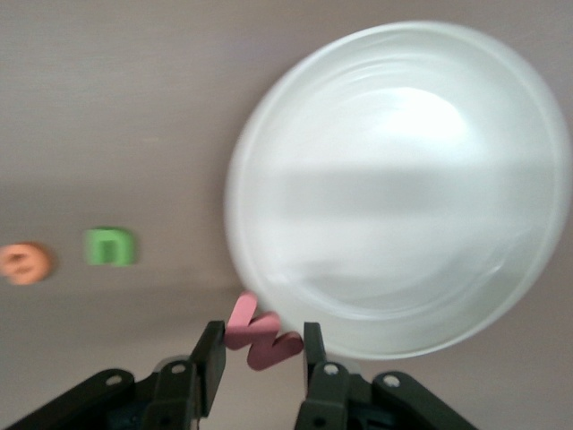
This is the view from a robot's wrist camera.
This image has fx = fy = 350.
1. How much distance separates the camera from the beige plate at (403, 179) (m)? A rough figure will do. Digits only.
0.22
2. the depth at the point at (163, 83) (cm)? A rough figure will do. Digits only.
20
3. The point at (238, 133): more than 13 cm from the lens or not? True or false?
true
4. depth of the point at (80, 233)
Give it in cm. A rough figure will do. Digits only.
22
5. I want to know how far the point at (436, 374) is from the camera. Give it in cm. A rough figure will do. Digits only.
26
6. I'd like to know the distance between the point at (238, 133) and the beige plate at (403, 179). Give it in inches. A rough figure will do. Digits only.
4
